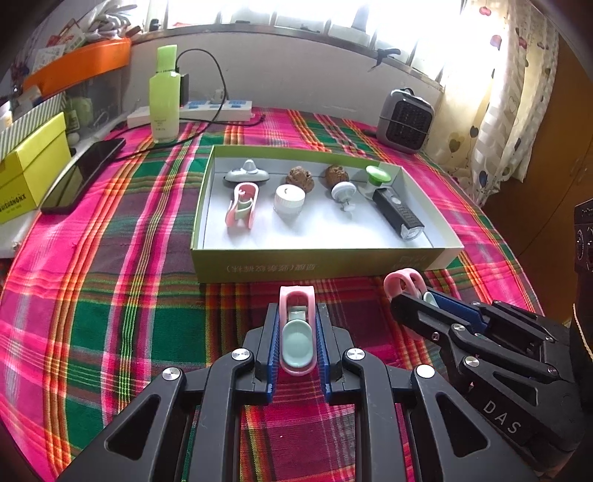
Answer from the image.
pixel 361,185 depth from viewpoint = 0.270 metres.
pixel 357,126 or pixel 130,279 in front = Pixel 130,279.
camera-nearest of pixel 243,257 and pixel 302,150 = Pixel 243,257.
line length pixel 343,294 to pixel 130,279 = 0.164 metres.
